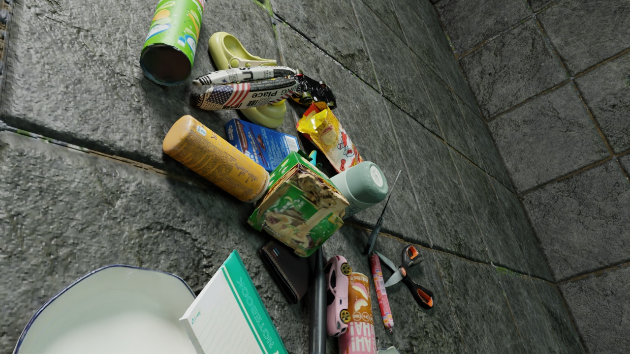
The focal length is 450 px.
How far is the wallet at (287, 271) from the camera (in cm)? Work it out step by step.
Edge pixels: (269, 240), (296, 303)
Actual size ≈ 10.4 cm
Size in pixels = √((296 - 269)² + (303 - 240)²) = 69 px
Distance = focal length × actual size / size in pixels = 450 × 10.4 / 69 = 67.8 cm
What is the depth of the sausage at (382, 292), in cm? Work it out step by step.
Edge pixels: (372, 254), (390, 332)
Actual size ≈ 15.2 cm
Size in pixels = √((390 - 372)² + (332 - 254)²) = 80 px
Distance = focal length × actual size / size in pixels = 450 × 15.2 / 80 = 85.5 cm
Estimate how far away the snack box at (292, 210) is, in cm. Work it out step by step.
Edge pixels: (315, 166), (255, 229)
Actual size ≈ 13.1 cm
Size in pixels = √((315 - 255)² + (229 - 166)²) = 87 px
Distance = focal length × actual size / size in pixels = 450 × 13.1 / 87 = 67.8 cm
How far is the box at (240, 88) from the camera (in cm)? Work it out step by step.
Edge pixels: (193, 82), (300, 71)
Actual size ≈ 16.4 cm
Size in pixels = √((300 - 193)² + (82 - 71)²) = 108 px
Distance = focal length × actual size / size in pixels = 450 × 16.4 / 108 = 68.3 cm
